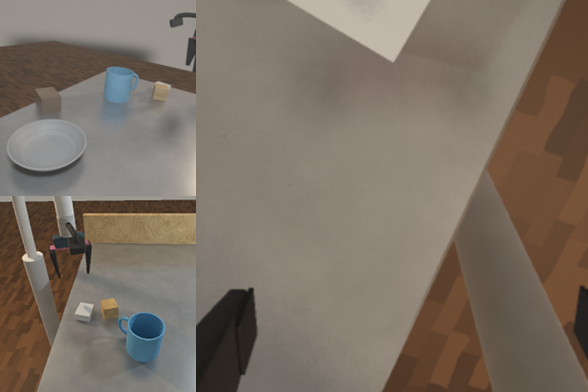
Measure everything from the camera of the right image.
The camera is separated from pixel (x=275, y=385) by 286 mm.
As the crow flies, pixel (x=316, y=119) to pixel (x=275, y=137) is 18 mm.
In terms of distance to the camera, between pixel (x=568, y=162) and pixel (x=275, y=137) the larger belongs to pixel (x=568, y=162).
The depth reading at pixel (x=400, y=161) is 242 mm.
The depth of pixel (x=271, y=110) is 233 mm.
